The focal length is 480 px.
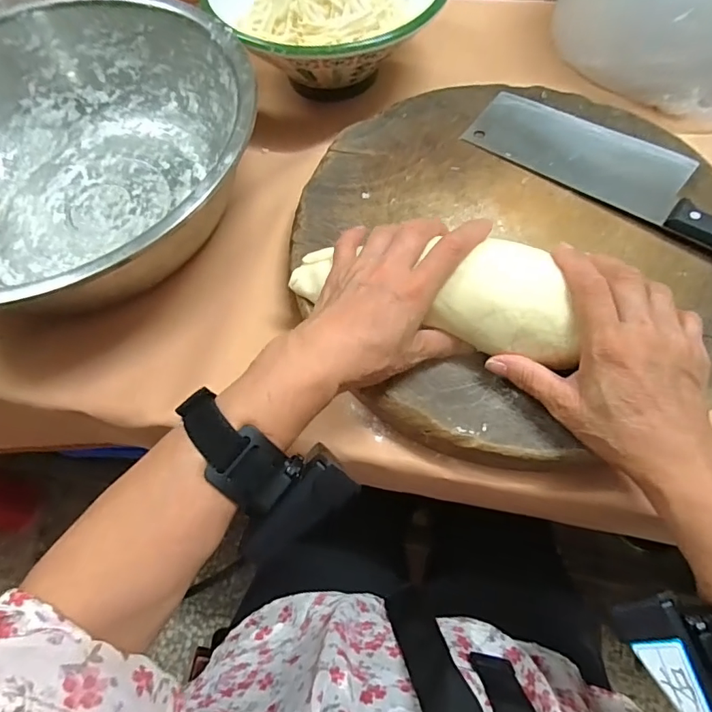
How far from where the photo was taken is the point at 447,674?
278 millimetres

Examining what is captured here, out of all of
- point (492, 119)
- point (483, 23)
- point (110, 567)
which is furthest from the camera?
point (483, 23)

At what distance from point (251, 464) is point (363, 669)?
17.9cm

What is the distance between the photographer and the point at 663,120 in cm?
49.9

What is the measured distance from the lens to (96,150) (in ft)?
1.664

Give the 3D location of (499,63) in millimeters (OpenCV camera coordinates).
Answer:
(168, -345, 560)

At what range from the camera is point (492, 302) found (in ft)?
0.982

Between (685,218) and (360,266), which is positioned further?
(685,218)

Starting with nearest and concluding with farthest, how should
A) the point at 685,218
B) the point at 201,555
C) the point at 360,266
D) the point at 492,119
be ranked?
the point at 201,555 → the point at 360,266 → the point at 685,218 → the point at 492,119

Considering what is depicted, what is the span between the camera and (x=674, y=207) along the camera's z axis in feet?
1.235

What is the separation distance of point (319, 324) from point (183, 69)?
35.7cm

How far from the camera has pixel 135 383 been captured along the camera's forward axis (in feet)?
1.286

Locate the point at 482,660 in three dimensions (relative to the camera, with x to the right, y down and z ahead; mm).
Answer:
(87, 209, 337)

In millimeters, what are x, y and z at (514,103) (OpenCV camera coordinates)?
(149, -238, 450)

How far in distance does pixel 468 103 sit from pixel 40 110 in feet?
1.442

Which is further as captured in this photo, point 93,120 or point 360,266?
point 93,120

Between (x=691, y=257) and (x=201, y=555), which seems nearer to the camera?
(x=201, y=555)

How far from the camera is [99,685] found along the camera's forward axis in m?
0.198

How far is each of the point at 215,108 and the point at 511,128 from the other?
28.2cm

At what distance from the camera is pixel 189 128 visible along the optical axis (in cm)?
49.4

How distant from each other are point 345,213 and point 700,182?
29.6 centimetres

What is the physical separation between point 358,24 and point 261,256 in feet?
0.768

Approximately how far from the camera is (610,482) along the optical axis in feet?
1.117
